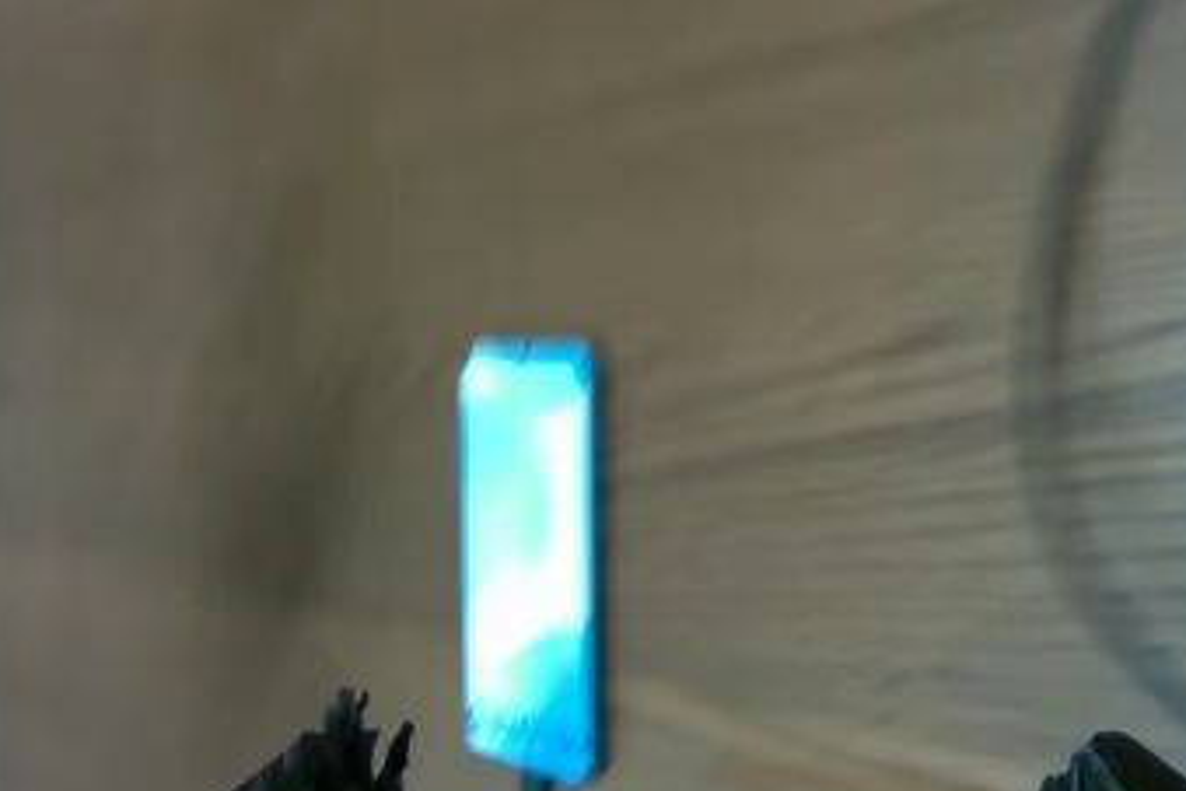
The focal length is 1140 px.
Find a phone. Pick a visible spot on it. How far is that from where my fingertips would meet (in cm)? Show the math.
Where the fingertips would meet: pixel (750, 786), depth ~ 9.5 cm
Phone: pixel (526, 376), depth ~ 42.3 cm
Ahead = object depth - fingertip depth = 42.3 - 9.5 = 32.8 cm
Right of the fingertips ~ -8.4 cm
Down from the fingertips ~ -3.2 cm
Total distance = sqrt(ahead**2 + right**2 + down**2) = sqrt(32.8**2 + (-8.4)**2 + (-3.2)**2) = 34.0 cm
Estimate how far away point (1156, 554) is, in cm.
28.9
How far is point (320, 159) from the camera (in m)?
0.53
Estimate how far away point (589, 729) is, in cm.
40.7
